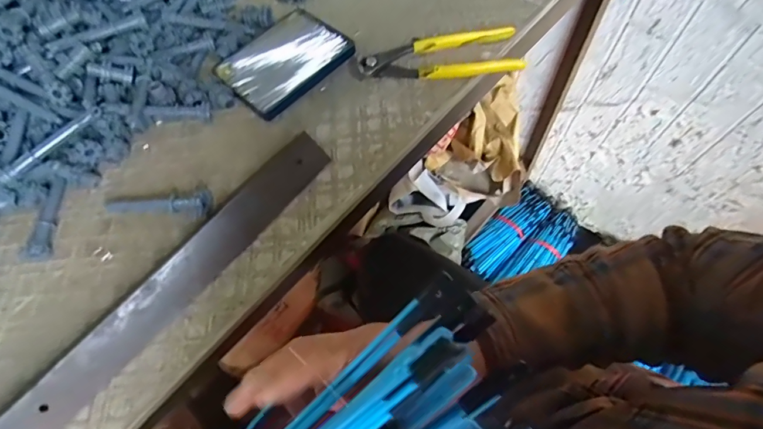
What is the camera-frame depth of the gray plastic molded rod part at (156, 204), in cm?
36.7
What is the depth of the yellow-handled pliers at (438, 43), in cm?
42.8
